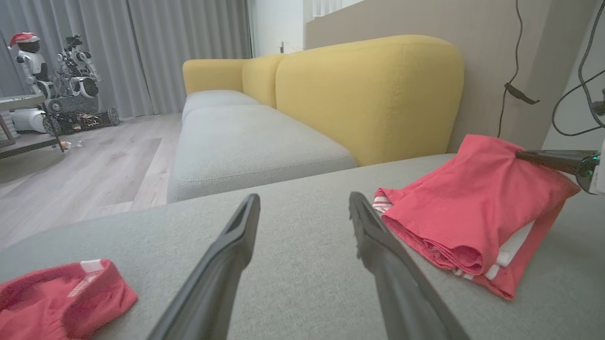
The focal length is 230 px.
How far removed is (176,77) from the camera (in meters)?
3.131

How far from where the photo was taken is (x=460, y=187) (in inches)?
12.14

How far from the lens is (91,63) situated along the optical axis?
2.407 m

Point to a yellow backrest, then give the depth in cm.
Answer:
(368,94), 71.0 cm

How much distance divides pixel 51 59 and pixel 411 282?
406.8 centimetres

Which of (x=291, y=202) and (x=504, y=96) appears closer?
(x=291, y=202)

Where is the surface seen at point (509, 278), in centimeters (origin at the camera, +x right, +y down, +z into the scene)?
(21.9, 10.4, 23.4)

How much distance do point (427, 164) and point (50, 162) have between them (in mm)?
2347

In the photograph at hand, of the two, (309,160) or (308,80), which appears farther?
(308,80)

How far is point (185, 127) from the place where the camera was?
3.478 ft

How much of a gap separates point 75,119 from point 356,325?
333.8 cm

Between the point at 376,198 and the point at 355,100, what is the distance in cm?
51.6

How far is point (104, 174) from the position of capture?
54.90 inches

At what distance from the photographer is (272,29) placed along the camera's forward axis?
235.3 centimetres

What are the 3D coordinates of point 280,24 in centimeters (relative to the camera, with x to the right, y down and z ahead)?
(-19.4, -142.7, 208.6)

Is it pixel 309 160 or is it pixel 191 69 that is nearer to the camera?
pixel 309 160

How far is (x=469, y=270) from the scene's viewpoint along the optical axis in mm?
235

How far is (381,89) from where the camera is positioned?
2.173 ft
